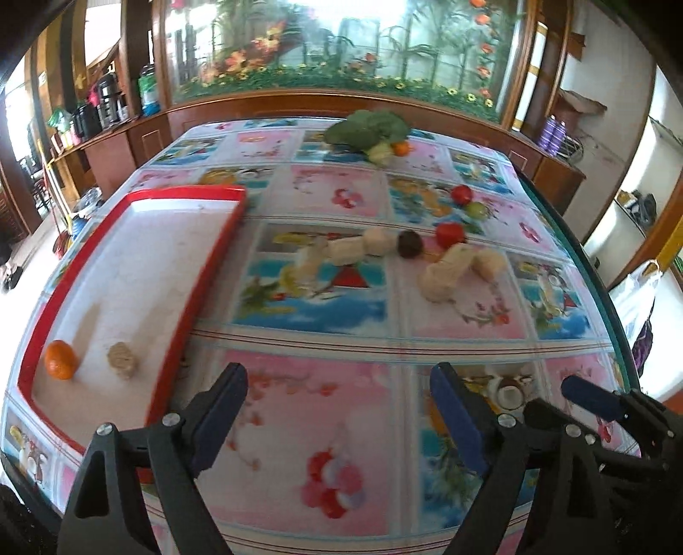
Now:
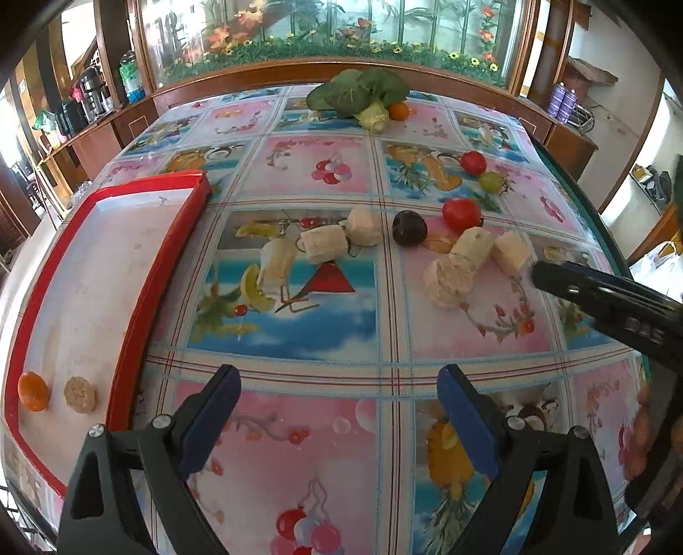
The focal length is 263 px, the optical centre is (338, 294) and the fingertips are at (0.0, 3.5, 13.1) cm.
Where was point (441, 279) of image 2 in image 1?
[434, 280]
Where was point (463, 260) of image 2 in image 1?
[450, 267]
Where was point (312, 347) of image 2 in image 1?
[337, 325]
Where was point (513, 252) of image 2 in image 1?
[491, 264]
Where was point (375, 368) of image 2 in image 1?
[386, 341]
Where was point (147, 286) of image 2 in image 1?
[200, 276]
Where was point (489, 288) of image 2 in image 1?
[471, 289]
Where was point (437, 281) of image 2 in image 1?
[430, 282]
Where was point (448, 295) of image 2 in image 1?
[439, 292]
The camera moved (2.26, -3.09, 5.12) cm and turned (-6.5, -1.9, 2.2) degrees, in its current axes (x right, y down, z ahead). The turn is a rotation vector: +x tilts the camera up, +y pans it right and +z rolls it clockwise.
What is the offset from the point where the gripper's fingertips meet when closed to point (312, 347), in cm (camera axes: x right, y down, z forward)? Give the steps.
Same point in image 1: (337, 325)
Lens distortion: small
Without the rotation = (337, 325) rotated by (6.5, 1.9, -2.2) degrees = (346, 295)
Parallax in y = 295 - 347 = -52 px
Pixels from centre = 295 - 294 = 1 px
Depth = (focal length * move down - pixels from centre * move ahead) / parallax = (263 * (-3.09) - 1 * 5.12) / (-52) = (-812.67 - 5.12) / (-52) = -817.79 / (-52) = 15.7 cm
Right of the camera = (x - centre x) * depth / focal length = (312 - 338) * 15.7 / 263 = -1.6 cm
Down from the camera = (y - centre y) * depth / focal length = (347 - 294) * 15.7 / 263 = 3.2 cm
Offset = (right, down, depth) - fingertips = (-1.6, 3.2, 15.7) - (0.0, 3.5, 13.1) = (-1.6, -0.3, 2.6) cm
Between the fingers? no
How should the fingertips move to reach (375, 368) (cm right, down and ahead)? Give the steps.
Same point in image 1: (386, 341)
Lens distortion: small
Without the rotation = (386, 341) rotated by (6.5, 1.9, -2.2) degrees = (396, 309)
Parallax in y = 309 - 368 = -59 px
Pixels from centre = 309 - 294 = 15 px
Depth = (focal length * move down - pixels from centre * move ahead) / parallax = (263 * (-3.09) - 15 * 5.12) / (-59) = (-812.67 - 76.8) / (-59) = -889.47 / (-59) = 15.1 cm
Right of the camera: about 2.2 cm
Down from the camera: about 4.4 cm
Offset = (right, down, depth) - fingertips = (2.2, 4.4, 15.1) - (0.0, 3.5, 13.1) = (2.2, 0.9, 2.0) cm
Between the fingers? no
